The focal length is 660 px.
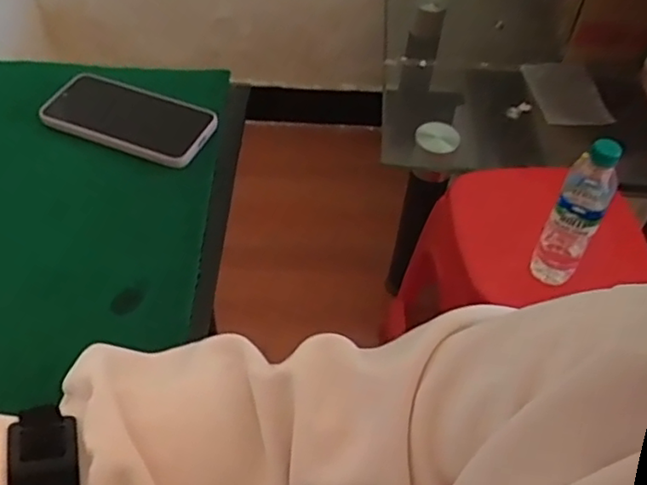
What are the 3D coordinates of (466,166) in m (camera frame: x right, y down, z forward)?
(0.240, -0.127, 1.098)

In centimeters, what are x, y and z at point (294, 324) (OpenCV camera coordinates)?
(-6.6, 18.5, 148.3)

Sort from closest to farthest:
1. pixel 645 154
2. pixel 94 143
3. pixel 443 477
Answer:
pixel 443 477, pixel 94 143, pixel 645 154

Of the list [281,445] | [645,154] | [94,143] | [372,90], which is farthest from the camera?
[372,90]

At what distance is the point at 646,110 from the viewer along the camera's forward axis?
1074mm

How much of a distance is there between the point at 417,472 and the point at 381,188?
114.7cm

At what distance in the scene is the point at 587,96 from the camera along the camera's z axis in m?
1.110

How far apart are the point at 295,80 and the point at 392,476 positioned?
1382mm

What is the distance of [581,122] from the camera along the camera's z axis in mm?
1126

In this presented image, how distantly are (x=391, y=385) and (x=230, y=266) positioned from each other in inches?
43.99

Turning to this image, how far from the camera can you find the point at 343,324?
151.4cm

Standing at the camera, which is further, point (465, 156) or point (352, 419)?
point (465, 156)

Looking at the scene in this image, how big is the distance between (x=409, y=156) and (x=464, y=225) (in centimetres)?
15.0

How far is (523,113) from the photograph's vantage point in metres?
1.158

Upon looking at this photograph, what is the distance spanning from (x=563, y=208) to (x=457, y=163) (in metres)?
0.315

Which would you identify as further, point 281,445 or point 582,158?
point 582,158

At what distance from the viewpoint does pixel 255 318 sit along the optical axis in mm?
1468

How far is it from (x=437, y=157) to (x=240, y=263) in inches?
21.66

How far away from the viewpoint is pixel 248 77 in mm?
1647

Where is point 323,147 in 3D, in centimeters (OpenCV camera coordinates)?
(0.1, -22.7, 157.1)

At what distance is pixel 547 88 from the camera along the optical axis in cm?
125.6

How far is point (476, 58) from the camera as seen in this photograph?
1301mm

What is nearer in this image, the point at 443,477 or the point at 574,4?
the point at 443,477
